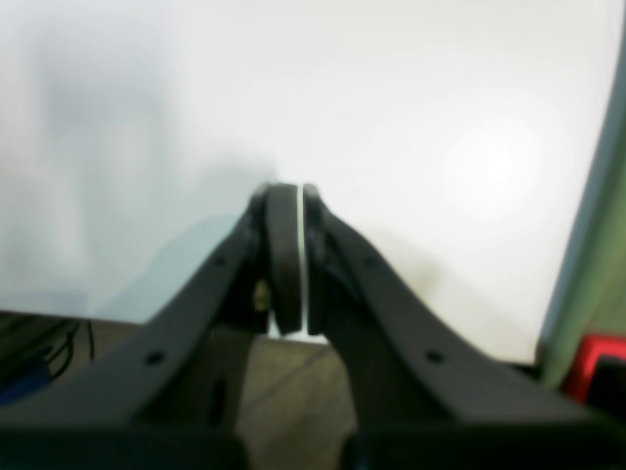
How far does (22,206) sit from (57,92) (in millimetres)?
52

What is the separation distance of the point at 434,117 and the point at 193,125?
8.8 centimetres

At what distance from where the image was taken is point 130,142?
0.14 meters

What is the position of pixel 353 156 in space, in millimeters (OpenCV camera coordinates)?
(15, -29, 132)

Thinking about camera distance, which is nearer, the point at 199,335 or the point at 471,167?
the point at 199,335

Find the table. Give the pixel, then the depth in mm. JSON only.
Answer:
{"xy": [401, 97], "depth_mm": 126}

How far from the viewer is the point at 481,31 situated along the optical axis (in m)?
0.12

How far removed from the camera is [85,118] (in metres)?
0.14

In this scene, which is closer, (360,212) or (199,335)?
(199,335)

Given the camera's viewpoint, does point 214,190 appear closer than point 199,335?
No

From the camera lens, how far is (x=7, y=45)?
0.425 ft

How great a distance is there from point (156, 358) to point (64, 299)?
134mm

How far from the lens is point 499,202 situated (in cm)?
13.3

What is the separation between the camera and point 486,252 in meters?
0.14

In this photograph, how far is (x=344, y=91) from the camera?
0.415ft

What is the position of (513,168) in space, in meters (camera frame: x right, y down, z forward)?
(0.071, -0.023, 0.129)

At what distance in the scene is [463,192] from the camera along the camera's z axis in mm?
133

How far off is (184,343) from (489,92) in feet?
0.40
